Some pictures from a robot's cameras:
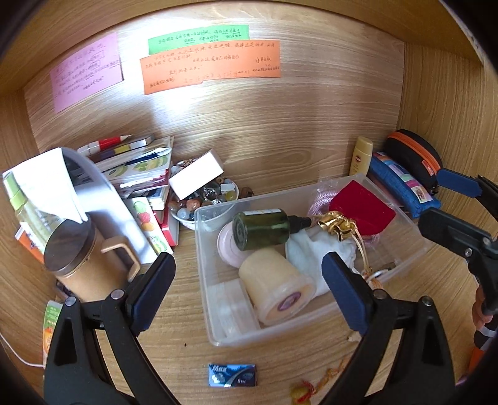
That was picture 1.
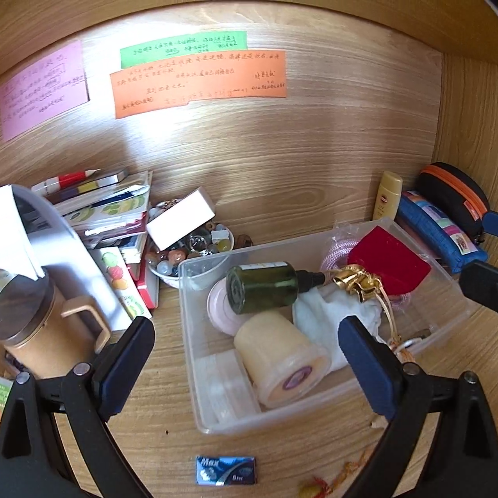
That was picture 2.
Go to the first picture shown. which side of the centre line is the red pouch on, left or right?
Right
